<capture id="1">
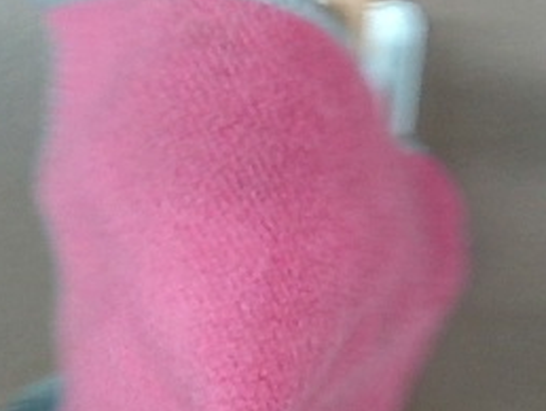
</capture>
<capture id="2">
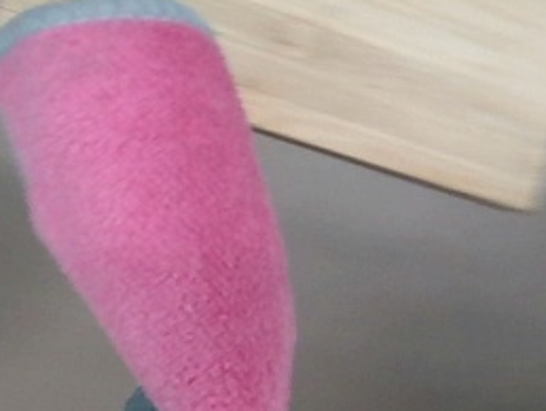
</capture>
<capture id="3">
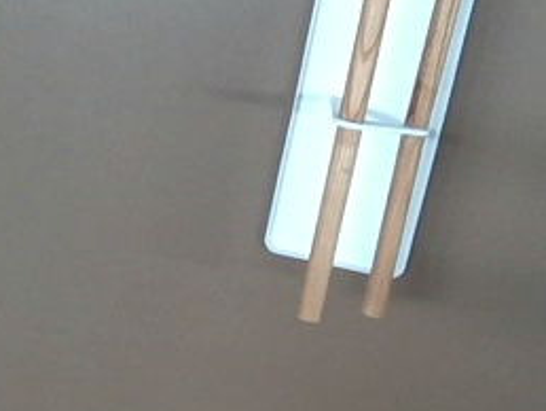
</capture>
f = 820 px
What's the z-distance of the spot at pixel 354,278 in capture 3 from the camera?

Seen from the camera, the spot at pixel 354,278 in capture 3 lies at a depth of 0.620 metres.

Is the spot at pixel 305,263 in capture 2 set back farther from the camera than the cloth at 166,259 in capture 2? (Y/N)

Y

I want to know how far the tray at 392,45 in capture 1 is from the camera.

The camera sees the tray at 392,45 in capture 1 at a depth of 0.274 metres.

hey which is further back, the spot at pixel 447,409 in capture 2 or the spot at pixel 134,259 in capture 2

Between the spot at pixel 447,409 in capture 2 and the spot at pixel 134,259 in capture 2, the one lying at greater depth is the spot at pixel 447,409 in capture 2.

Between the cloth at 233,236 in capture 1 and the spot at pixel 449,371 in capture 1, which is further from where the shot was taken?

Of the pair the spot at pixel 449,371 in capture 1 and the cloth at 233,236 in capture 1, the one farther out is the spot at pixel 449,371 in capture 1.

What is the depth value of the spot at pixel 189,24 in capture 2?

The camera sees the spot at pixel 189,24 in capture 2 at a depth of 0.164 metres.

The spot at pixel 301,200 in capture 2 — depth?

Measured from the camera, the spot at pixel 301,200 in capture 2 is 0.481 metres away.

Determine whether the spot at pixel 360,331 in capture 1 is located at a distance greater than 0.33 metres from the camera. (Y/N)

N

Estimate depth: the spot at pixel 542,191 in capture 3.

The depth at the spot at pixel 542,191 in capture 3 is 0.595 metres.

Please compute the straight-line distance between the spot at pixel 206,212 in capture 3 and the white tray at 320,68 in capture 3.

The direct distance between the spot at pixel 206,212 in capture 3 and the white tray at 320,68 in capture 3 works out to 0.137 metres.

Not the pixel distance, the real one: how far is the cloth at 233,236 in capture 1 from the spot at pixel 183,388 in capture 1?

Taking depth into account, the cloth at 233,236 in capture 1 and the spot at pixel 183,388 in capture 1 are 0.030 metres apart.

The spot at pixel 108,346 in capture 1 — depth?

The distance from the camera to the spot at pixel 108,346 in capture 1 is 0.164 metres.

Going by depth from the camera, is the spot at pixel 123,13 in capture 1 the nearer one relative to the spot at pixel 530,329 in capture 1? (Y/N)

Y

